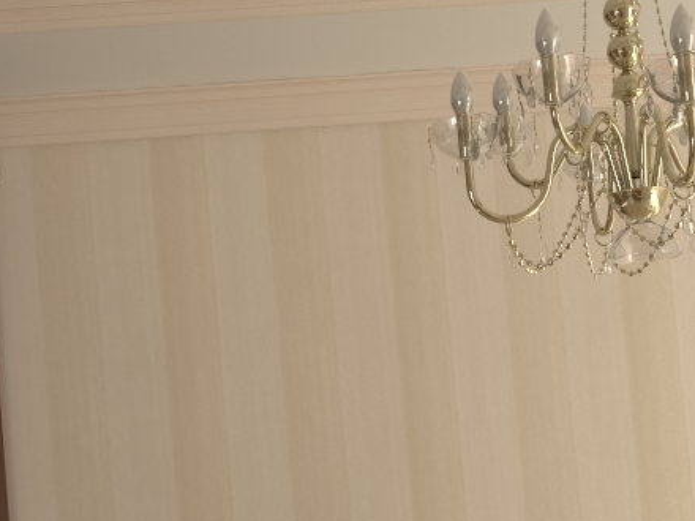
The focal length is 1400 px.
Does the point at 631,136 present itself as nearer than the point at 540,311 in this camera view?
Yes

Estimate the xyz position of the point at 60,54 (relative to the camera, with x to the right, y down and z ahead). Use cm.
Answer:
(-69, -49, 343)

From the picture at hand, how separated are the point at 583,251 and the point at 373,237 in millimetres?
580

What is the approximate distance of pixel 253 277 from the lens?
378 centimetres

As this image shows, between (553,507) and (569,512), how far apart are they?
0.05 m

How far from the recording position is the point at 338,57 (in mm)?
3666

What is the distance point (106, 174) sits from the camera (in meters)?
3.79

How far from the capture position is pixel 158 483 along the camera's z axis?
368 centimetres

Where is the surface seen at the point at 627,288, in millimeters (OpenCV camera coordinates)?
(768, 78, 3865)

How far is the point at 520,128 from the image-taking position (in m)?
2.05

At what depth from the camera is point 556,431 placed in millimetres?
3790

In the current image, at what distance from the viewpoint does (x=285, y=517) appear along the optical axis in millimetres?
3695

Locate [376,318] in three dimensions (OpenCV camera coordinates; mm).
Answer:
(79, 157, 3795)

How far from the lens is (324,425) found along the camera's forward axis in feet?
12.3

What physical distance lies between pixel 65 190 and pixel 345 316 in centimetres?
82

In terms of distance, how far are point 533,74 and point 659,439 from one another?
2247mm

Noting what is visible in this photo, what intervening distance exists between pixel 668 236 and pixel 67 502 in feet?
7.55

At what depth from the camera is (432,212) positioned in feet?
12.6

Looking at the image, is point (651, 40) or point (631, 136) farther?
point (651, 40)

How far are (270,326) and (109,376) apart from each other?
451 mm

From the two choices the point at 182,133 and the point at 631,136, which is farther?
the point at 182,133
